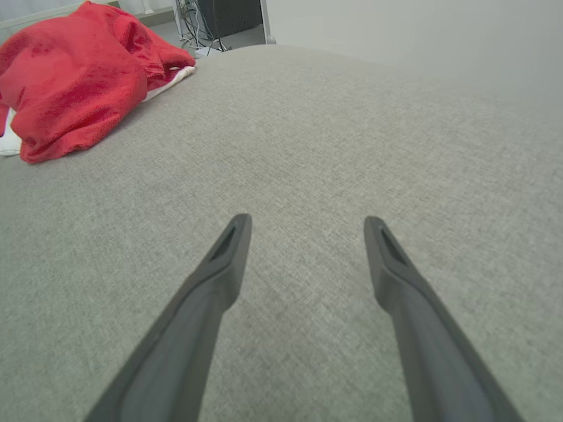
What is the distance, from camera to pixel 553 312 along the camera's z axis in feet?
0.332

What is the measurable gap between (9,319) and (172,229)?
0.091 meters

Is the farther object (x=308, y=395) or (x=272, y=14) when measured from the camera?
(x=272, y=14)

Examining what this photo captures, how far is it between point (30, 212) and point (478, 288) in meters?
0.278

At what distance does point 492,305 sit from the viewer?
0.107 meters

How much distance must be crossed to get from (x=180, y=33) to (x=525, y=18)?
1726 millimetres

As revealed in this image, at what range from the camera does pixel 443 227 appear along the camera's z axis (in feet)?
0.456

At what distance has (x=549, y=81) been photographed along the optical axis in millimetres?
425

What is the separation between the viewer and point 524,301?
106 mm

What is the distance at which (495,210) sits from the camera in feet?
0.466

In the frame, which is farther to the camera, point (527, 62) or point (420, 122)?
point (527, 62)

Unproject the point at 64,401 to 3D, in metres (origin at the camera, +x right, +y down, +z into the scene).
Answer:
(-0.086, 0.075, 0.118)

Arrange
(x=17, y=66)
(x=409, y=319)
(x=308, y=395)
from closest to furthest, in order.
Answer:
(x=409, y=319), (x=308, y=395), (x=17, y=66)

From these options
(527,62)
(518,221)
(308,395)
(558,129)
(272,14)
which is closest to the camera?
(308,395)

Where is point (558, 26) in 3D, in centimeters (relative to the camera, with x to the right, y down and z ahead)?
(42.7, -28.7, 38.1)

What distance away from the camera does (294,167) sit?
0.632 feet

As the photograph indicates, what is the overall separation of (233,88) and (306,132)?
0.436ft

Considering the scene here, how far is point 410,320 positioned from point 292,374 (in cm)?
5.7

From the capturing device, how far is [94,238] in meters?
0.177

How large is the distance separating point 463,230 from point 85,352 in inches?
7.19

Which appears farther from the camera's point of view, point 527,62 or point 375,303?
point 527,62

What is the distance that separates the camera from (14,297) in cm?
16.2

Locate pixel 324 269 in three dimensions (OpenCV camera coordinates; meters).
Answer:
(0.020, 0.027, 0.133)
